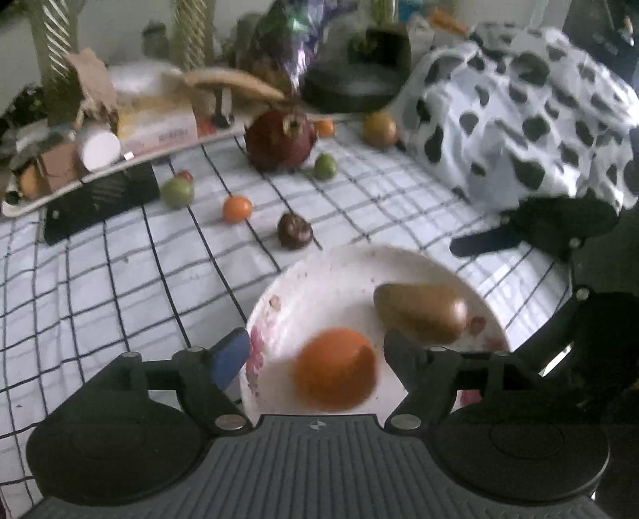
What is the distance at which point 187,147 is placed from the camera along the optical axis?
327mm

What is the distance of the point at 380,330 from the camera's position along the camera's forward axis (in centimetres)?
21.8

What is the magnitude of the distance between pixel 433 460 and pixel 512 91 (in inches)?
24.03

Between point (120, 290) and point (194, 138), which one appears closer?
point (120, 290)

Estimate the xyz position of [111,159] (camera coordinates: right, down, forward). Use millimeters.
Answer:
(-249, -129, 281)

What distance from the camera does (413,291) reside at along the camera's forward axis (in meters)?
0.206

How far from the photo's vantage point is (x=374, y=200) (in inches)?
12.79

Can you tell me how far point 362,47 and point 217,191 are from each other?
474 millimetres

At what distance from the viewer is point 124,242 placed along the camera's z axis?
237 mm

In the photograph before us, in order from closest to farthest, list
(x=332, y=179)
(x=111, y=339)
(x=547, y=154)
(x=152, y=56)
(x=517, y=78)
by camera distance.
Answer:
(x=111, y=339)
(x=332, y=179)
(x=547, y=154)
(x=517, y=78)
(x=152, y=56)

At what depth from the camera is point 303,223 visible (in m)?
0.261

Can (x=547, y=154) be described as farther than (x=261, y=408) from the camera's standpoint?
Yes

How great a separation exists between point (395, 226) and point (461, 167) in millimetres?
171

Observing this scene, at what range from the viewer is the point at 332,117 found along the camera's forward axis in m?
0.418

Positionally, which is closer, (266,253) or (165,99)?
(266,253)

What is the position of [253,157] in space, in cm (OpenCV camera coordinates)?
(-7.0, -12.0, 30.8)

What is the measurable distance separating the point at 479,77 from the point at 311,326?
0.505m

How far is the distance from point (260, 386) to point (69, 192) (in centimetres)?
30.8

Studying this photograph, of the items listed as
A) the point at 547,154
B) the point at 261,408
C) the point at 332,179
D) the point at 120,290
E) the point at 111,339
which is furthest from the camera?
the point at 547,154

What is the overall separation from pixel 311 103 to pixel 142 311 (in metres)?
0.398

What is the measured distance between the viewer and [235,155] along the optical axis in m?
0.341

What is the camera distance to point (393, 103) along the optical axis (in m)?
0.418

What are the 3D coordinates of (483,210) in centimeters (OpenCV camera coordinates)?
(22.8, -7.5, 35.7)
